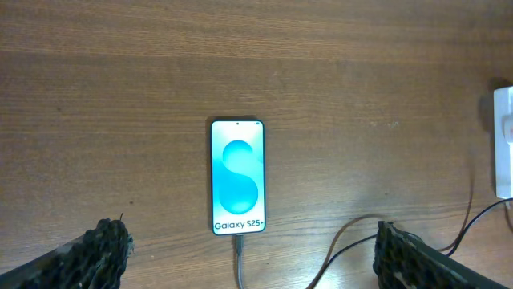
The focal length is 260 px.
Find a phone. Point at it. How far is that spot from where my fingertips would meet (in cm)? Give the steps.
Where the fingertips would meet: pixel (254, 237), depth ~ 9.5 cm
Phone: pixel (237, 155), depth ~ 36.2 cm
Forward = object depth - fingertip depth = 36.2 - 9.5 = 26.7 cm
Right of the fingertips ~ -2.6 cm
Down from the fingertips ~ -2.0 cm
Total distance = sqrt(forward**2 + right**2 + down**2) = sqrt(26.7**2 + (-2.6)**2 + (-2.0)**2) = 26.9 cm
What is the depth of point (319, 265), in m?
0.400
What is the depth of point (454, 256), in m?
0.463
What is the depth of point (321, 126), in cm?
40.3
